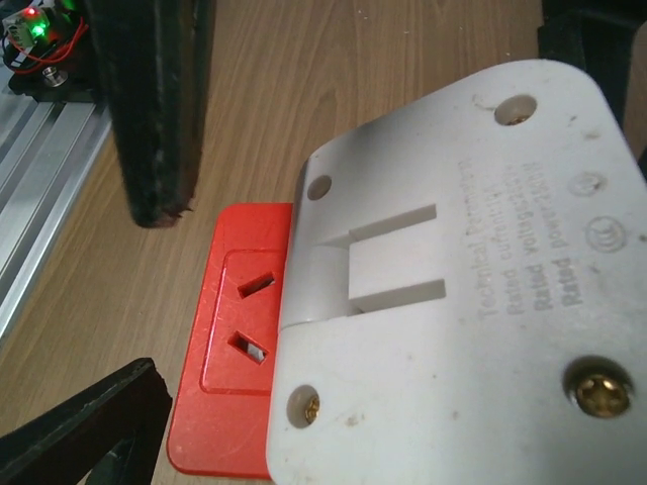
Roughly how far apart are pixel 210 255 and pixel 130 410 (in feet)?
0.121

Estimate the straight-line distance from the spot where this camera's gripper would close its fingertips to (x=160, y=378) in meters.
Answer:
0.042

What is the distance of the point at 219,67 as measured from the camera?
0.866ft

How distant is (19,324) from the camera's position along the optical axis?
18.6cm

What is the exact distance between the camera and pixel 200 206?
8.26 inches

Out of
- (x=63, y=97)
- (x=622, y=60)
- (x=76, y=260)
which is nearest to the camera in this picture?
(x=622, y=60)

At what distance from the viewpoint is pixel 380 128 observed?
0.246 ft

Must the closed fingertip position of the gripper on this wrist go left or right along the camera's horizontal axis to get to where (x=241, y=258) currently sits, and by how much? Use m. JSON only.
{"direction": "left", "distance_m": 0.019}

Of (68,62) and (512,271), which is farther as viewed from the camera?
(68,62)

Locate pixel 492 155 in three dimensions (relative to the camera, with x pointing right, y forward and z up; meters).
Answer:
(0.025, 0.058, 0.013)

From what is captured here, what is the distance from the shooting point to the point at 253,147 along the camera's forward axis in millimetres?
227

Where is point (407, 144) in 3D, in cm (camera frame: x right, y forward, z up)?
(1.4, 6.9, 1.7)

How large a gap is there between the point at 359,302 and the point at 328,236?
0.014 m

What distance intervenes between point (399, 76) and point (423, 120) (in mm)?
197

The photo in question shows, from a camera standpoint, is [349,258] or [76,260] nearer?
[349,258]

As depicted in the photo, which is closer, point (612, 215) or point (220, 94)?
point (612, 215)

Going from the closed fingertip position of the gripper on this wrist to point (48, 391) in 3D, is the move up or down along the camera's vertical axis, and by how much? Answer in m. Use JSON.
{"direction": "down", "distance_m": 0.031}

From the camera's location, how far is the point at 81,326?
0.182 m

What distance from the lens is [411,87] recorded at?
0.789 ft

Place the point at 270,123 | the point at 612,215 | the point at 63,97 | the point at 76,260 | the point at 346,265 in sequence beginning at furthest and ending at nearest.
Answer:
the point at 63,97
the point at 270,123
the point at 76,260
the point at 346,265
the point at 612,215

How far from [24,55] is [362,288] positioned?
329 millimetres

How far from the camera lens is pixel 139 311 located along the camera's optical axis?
0.604ft

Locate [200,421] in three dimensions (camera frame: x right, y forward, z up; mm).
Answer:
(-23, 73, -33)

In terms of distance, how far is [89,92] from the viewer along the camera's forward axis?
0.253 metres

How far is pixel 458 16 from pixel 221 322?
0.917ft

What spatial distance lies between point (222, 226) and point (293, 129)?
0.151 metres

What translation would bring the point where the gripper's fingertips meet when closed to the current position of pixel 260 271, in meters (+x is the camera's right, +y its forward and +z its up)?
(-0.015, -0.009, 0.027)
